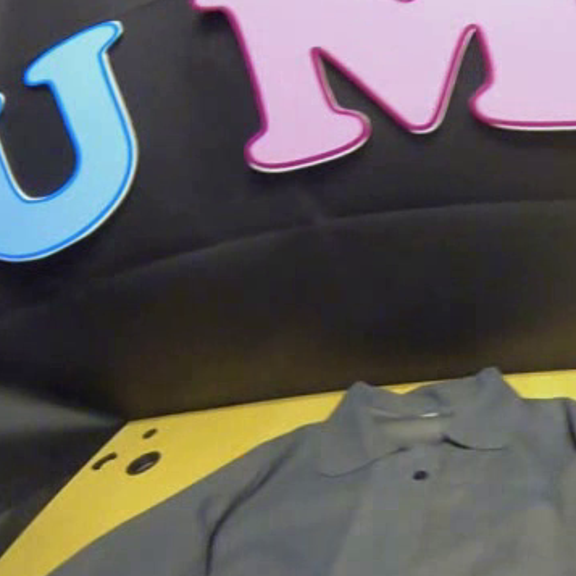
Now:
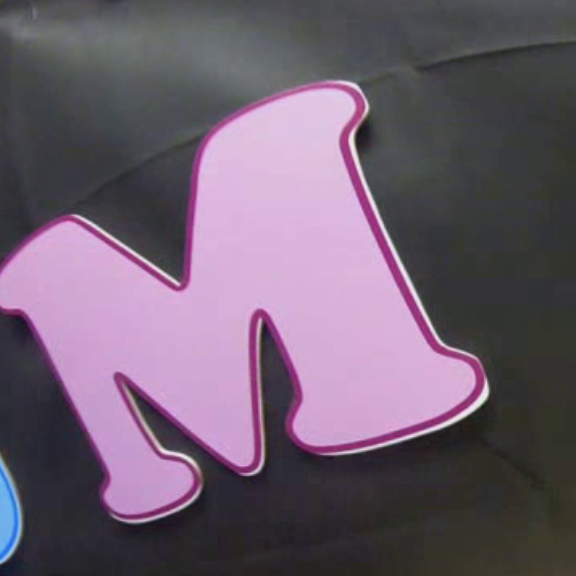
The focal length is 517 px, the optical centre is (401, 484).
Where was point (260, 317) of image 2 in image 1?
[472, 28]
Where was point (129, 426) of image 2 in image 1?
[310, 87]
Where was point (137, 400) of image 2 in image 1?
[328, 68]
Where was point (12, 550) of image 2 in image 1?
[102, 220]
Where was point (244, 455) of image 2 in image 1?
[422, 116]
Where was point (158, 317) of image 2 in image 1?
[376, 15]
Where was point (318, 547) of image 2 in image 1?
[457, 220]
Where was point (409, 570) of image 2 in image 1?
[532, 258]
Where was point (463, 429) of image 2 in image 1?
out of view
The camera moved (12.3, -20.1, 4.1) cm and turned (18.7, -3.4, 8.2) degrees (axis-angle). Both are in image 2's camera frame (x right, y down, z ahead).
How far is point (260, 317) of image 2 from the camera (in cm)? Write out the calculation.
In image 1: (472, 28)
Lens distortion: too large to triangulate
Estimated depth: about 33.5 cm
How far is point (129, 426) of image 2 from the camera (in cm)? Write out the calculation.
In image 1: (310, 87)
Lens distortion: too large to triangulate
Estimated depth: about 38.7 cm
